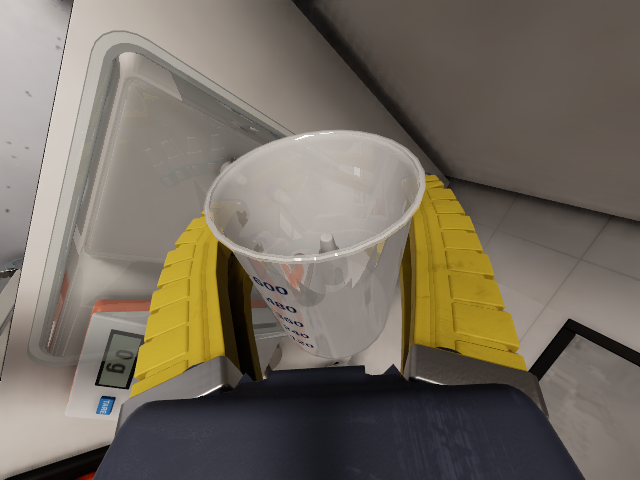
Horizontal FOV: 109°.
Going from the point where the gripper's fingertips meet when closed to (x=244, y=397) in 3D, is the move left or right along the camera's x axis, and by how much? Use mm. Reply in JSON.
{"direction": "left", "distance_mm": 19}

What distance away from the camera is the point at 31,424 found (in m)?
0.295

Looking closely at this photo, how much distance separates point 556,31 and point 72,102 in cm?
42.2

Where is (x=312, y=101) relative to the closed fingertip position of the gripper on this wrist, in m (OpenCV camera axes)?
(-0.013, -0.186, 0.181)

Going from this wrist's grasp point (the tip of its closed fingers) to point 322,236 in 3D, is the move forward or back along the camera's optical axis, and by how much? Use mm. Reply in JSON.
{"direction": "forward", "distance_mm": 28}

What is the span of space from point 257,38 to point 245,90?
55mm

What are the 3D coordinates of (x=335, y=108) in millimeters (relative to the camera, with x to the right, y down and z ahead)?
(24, -204, 353)

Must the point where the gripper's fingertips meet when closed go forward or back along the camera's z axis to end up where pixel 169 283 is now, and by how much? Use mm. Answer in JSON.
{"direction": "back", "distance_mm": 59}

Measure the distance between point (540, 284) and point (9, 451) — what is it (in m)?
0.945

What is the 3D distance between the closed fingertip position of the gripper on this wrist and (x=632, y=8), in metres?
0.260

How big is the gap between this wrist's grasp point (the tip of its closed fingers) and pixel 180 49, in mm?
241

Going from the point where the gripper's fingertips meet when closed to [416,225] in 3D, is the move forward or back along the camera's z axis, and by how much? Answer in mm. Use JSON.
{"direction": "back", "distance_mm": 51}

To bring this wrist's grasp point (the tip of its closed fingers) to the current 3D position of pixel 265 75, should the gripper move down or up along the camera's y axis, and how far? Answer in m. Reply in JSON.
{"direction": "up", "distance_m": 0.189}

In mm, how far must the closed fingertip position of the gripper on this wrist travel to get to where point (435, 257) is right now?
80

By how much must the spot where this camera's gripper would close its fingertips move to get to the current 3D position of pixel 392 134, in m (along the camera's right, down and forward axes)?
(0.141, -0.194, 0.302)

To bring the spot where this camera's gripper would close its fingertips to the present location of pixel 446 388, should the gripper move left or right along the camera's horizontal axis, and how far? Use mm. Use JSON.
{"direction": "right", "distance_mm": 25}

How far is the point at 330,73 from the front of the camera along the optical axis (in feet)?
1.067

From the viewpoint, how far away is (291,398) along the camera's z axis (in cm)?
4.9

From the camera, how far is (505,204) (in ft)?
1.934

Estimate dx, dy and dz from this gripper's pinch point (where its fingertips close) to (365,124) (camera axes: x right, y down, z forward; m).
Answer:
(0.078, -0.190, 0.254)
